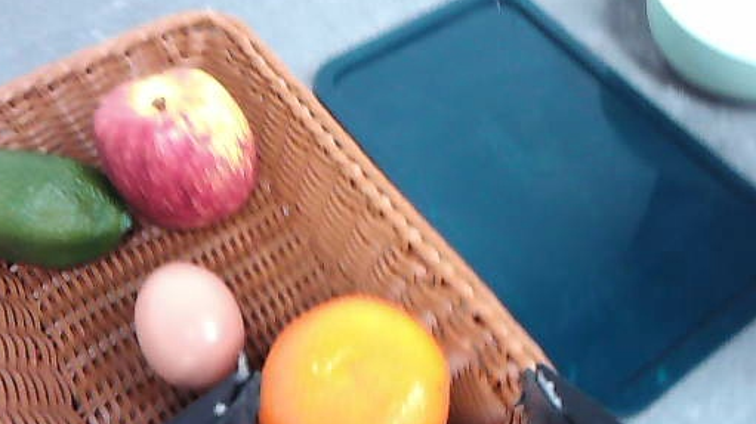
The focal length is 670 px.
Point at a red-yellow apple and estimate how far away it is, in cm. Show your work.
Location: (176, 146)
Opposite edges: (155, 74), (200, 227)
Span in pixels = √((200 - 155)² + (227 - 74)²) = 159 px
Real span ≈ 7.7 cm
Depth = focal length · real span / span in pixels = 670 · 7.7 / 159 = 32.4 cm
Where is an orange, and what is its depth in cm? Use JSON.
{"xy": [354, 383], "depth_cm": 24.9}
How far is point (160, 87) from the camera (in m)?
0.320
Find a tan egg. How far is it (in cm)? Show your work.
Location: (190, 322)
Opposite edges: (189, 263), (189, 387)
Span in pixels = 387 - 263 = 124 px
Real span ≈ 5.5 cm
Depth = focal length · real span / span in pixels = 670 · 5.5 / 124 = 29.7 cm
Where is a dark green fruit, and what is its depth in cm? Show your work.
Location: (21, 206)
Opposite edges: (25, 261), (43, 153)
Span in pixels = √((43 - 25)² + (261 - 153)²) = 109 px
Real span ≈ 5.1 cm
Depth = focal length · real span / span in pixels = 670 · 5.1 / 109 = 31.3 cm
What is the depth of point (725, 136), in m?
0.408
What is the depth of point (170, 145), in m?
0.301
